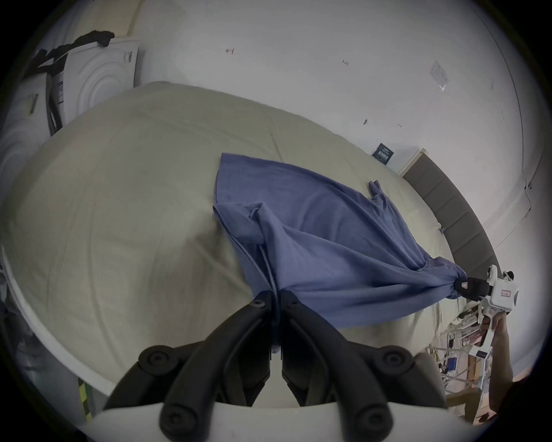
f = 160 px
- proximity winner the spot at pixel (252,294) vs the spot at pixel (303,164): The spot at pixel (252,294).
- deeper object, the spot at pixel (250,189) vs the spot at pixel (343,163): The spot at pixel (343,163).
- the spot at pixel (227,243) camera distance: 8.1 in.
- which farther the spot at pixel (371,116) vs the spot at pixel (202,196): The spot at pixel (371,116).
